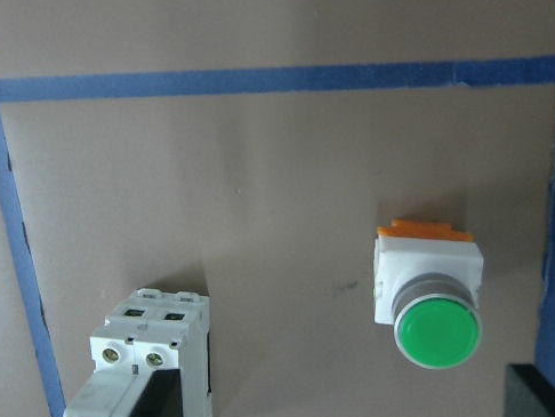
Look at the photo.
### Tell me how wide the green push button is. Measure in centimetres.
2.5

